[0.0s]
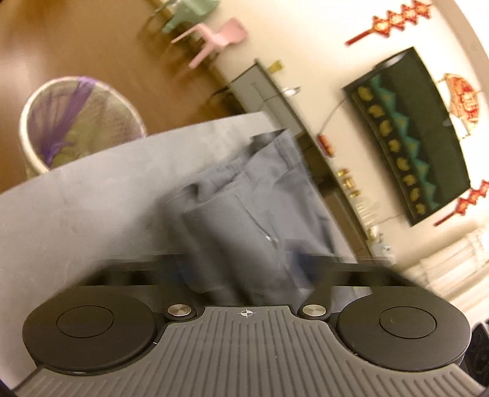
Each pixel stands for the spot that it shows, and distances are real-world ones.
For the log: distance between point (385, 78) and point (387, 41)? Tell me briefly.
The distance of point (385, 78) from point (387, 41) is about 0.41m.
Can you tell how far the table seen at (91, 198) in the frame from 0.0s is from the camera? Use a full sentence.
The distance between the camera and the table seen at (91, 198) in the frame from 0.0s comes out to 0.12m.
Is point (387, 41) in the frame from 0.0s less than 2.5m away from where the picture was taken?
Yes.
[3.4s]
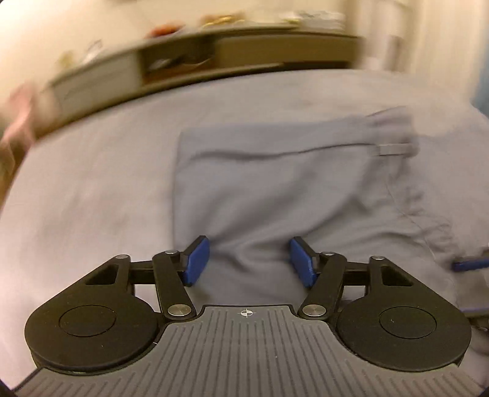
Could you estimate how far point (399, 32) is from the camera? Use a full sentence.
The distance between the camera and point (399, 32) comes out to 1.25m.
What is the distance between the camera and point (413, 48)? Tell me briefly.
The z-distance from the camera to point (413, 48) is 1.26m.
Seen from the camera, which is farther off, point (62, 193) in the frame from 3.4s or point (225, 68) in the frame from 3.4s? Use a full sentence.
Measured from the camera, the farther of point (62, 193) in the frame from 3.4s and point (225, 68) in the frame from 3.4s is point (225, 68) in the frame from 3.4s.
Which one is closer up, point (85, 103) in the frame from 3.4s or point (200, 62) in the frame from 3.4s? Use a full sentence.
Comparing point (85, 103) in the frame from 3.4s with point (200, 62) in the frame from 3.4s, the nearer to the camera is point (85, 103) in the frame from 3.4s.
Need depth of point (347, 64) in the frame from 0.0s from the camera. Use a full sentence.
The distance between the camera and point (347, 64) in the frame from 0.0s comes out to 1.61m.
